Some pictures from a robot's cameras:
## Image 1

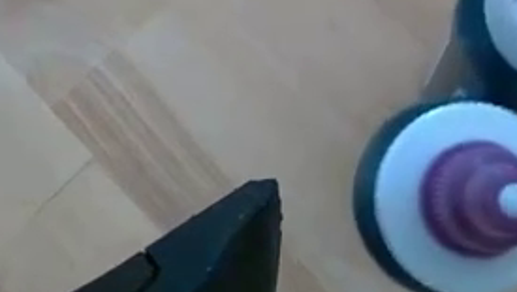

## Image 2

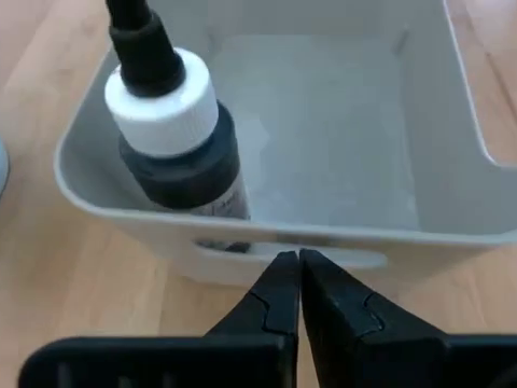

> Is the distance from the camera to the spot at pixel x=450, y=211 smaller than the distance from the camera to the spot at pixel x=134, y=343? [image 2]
no
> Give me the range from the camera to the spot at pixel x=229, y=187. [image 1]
~172 mm
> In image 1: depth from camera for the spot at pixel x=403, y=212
~73 mm
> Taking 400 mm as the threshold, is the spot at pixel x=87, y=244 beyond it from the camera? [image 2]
no
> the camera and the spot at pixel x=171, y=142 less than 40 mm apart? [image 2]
no
